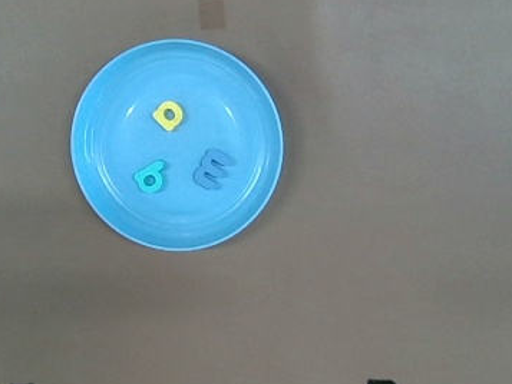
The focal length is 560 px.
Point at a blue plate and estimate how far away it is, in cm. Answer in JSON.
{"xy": [175, 139], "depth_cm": 53.7}
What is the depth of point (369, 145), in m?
0.54
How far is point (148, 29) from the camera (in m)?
0.53
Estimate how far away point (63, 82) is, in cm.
53.5
